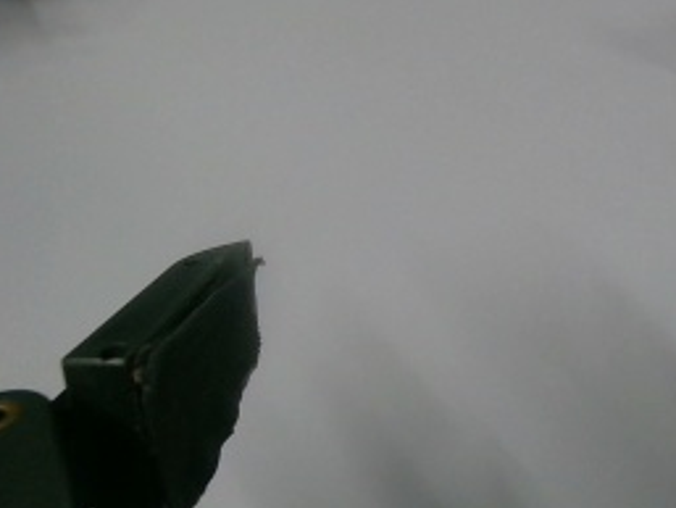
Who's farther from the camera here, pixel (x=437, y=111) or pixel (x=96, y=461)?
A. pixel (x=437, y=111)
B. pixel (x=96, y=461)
A
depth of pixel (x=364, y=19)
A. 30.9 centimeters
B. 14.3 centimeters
A
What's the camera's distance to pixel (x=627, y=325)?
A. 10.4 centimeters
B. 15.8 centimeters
B
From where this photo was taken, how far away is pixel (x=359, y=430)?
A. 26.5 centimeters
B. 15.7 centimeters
B
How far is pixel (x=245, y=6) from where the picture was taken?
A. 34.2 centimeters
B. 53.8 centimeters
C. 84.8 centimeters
A
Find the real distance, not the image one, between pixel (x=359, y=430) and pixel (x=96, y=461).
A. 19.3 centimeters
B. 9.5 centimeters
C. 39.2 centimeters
B
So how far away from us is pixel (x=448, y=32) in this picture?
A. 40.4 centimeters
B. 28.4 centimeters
B
